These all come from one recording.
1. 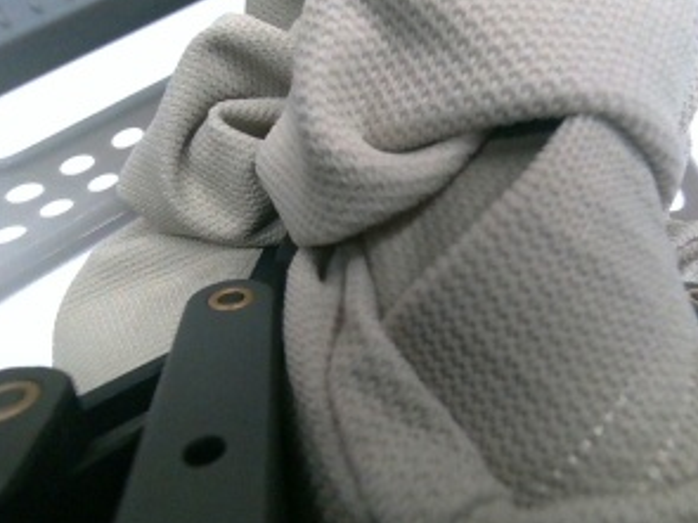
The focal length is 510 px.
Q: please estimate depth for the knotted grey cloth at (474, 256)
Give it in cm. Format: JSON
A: {"estimate_cm": 6.1}
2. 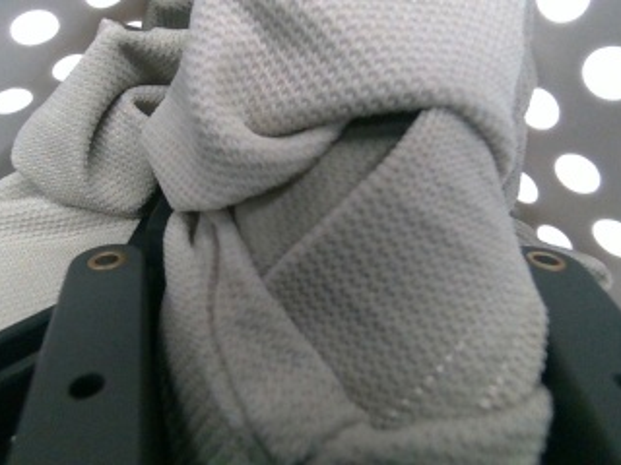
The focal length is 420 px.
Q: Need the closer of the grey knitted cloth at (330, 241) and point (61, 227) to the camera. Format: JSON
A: {"estimate": "grey knitted cloth at (330, 241)"}
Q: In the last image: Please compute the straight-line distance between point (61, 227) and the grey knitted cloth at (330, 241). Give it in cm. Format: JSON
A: {"estimate_cm": 7.7}
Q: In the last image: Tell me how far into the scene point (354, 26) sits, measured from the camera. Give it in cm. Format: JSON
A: {"estimate_cm": 6.2}
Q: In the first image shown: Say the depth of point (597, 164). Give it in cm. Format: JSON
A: {"estimate_cm": 6.1}
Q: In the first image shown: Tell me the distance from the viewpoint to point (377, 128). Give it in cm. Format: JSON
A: {"estimate_cm": 7.1}
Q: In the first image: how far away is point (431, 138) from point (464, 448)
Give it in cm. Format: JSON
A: {"estimate_cm": 4.0}
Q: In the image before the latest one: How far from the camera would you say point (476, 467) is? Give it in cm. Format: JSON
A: {"estimate_cm": 5.8}
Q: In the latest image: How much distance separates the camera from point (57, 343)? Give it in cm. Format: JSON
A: {"estimate_cm": 5.8}
